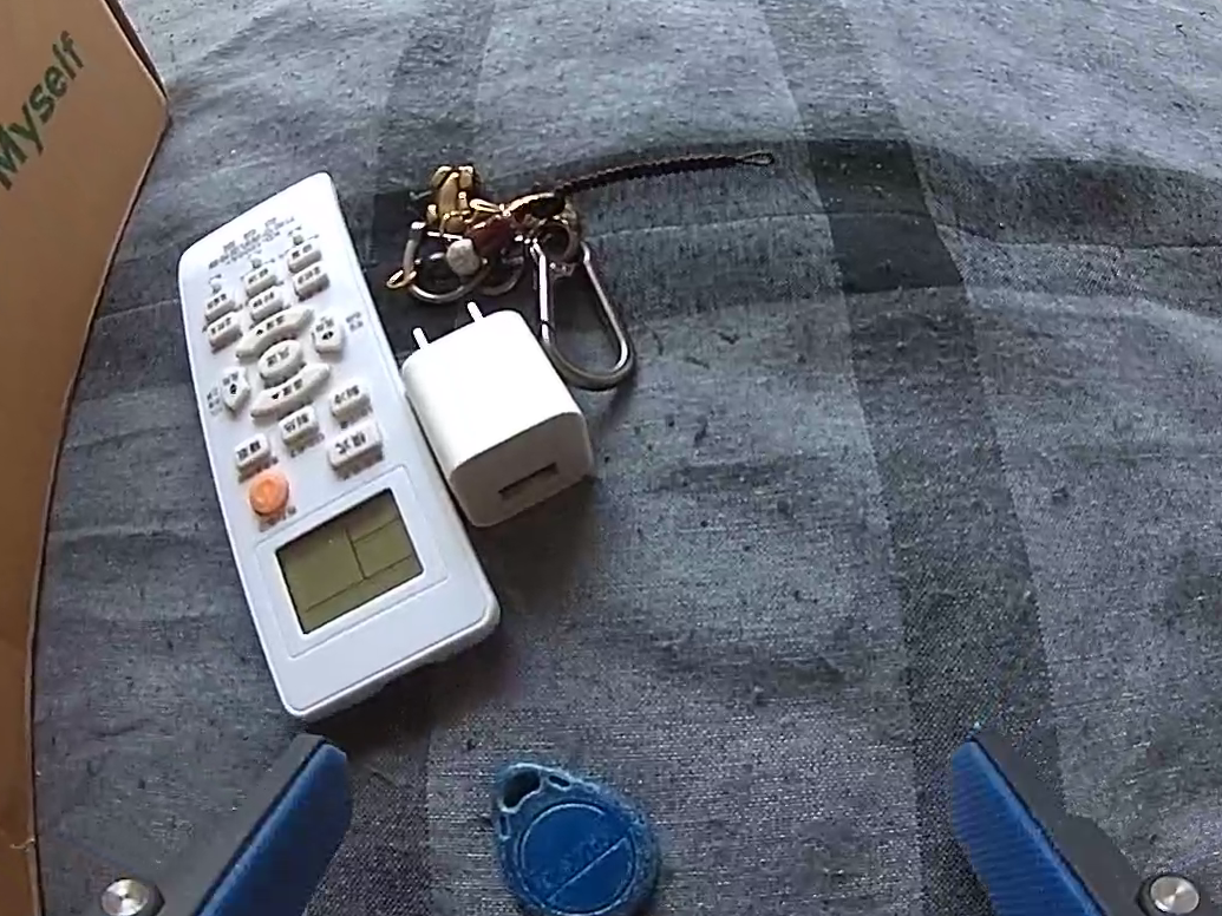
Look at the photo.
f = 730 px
1. If the blue key fob were in the middle of the frame, which direction, right or left, would the camera turn to put the white remote there instead?
(1) right
(2) left
(2) left
2. Moving the blue key fob only sideways to close the gap with the white remote, does it go right or left?
(1) right
(2) left
(2) left
